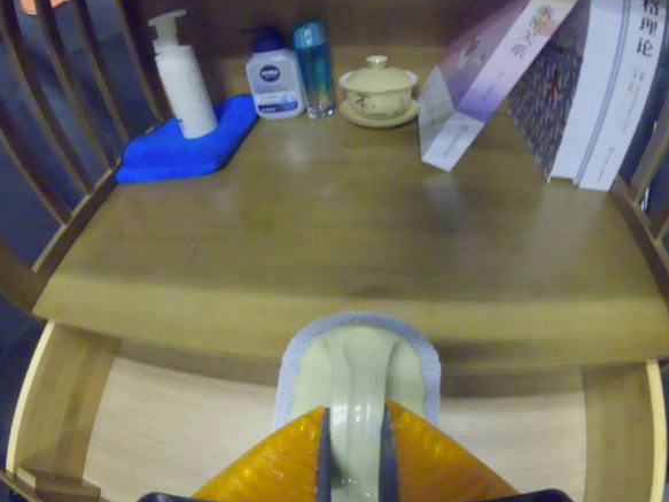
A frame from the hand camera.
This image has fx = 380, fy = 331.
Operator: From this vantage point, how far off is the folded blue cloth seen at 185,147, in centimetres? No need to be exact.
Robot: approximately 38 cm
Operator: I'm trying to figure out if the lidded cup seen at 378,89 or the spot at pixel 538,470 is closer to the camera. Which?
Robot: the spot at pixel 538,470
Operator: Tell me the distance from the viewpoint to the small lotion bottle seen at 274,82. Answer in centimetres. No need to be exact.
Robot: approximately 39 cm
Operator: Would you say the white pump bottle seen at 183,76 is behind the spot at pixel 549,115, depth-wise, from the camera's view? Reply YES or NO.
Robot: YES
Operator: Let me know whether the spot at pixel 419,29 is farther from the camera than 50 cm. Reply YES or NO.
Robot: NO
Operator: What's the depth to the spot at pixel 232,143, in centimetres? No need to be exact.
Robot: approximately 39 cm
